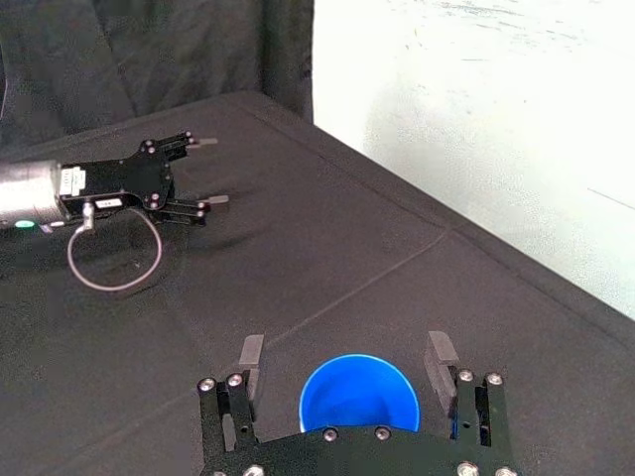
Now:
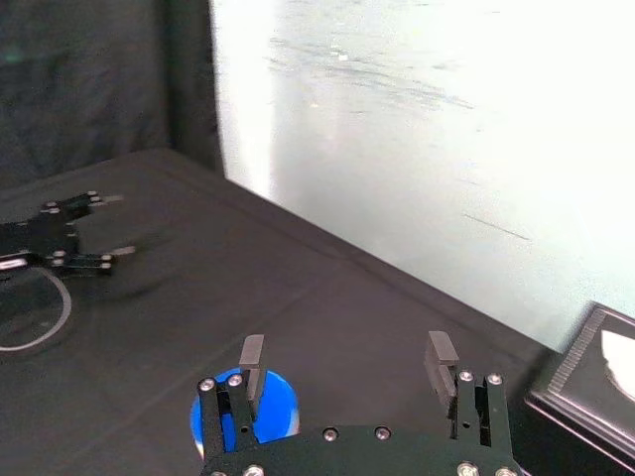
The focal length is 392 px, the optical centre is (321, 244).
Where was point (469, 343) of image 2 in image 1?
[607, 350]
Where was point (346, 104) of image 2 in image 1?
[461, 50]
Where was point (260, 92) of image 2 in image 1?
[358, 34]
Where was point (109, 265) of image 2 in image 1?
[203, 213]
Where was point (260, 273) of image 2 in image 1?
[355, 235]
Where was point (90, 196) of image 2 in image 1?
[185, 138]
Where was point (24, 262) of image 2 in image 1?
[121, 202]
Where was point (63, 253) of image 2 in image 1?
[158, 196]
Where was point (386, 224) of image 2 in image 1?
[487, 192]
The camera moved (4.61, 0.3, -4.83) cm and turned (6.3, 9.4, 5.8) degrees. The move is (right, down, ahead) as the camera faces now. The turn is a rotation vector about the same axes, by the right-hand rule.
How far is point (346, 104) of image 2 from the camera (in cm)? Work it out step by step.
Same point in image 1: (461, 50)
Lens distortion: small
With the camera's turn undone = (461, 50) rotated by (-6.3, -9.4, -5.8) degrees = (371, 99)
Shift in x = 371 - 346 = 25 px
Pixels from centre = 371 - 321 = 50 px
Depth = (focal length * move right - pixels from centre * move ahead) / shift = (392 * 4.61 - 50 * (-4.83)) / 25 = (1807.12 - (-241.5)) / 25 = 2048.62 / 25 = 81.9 cm
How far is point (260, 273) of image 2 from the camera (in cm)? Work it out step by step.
Same point in image 1: (355, 235)
Lens distortion: small
With the camera's turn undone = (355, 235) rotated by (-6.3, -9.4, -5.8) degrees = (292, 278)
Shift in x = 292 - 260 = 32 px
Pixels from centre = 292 - 321 = -29 px
Depth = (focal length * move right - pixels from centre * move ahead) / shift = (392 * 4.61 - (-29) * (-4.83)) / 32 = (1807.12 - 140.07) / 32 = 1667.05 / 32 = 52.1 cm
